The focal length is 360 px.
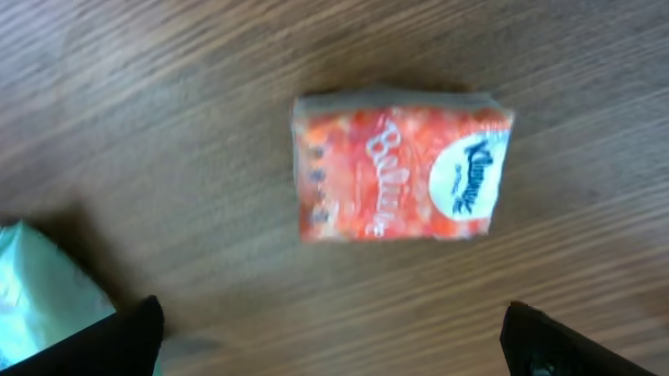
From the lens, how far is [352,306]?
0.194 metres

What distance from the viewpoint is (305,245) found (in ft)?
0.571

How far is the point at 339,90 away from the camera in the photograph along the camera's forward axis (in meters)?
0.139

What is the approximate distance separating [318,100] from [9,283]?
5.53 inches

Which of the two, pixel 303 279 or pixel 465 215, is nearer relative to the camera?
pixel 465 215

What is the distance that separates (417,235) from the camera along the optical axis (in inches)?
5.33

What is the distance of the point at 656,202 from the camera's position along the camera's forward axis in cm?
16.9

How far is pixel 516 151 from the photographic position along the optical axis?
6.06 inches

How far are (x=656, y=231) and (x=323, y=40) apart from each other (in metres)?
0.188

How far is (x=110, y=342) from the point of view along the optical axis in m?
0.073

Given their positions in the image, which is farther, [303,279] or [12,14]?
[303,279]

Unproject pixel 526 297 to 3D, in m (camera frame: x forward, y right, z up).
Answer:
(0.196, 0.106, -0.061)

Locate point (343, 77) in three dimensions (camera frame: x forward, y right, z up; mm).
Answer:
(137, 4, 43)

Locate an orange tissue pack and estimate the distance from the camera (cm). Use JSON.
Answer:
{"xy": [398, 174], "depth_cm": 12.3}

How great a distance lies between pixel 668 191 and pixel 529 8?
0.380ft

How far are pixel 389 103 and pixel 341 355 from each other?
0.160 metres

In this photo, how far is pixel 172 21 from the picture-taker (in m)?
0.126

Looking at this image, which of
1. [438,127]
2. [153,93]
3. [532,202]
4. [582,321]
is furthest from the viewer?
[582,321]
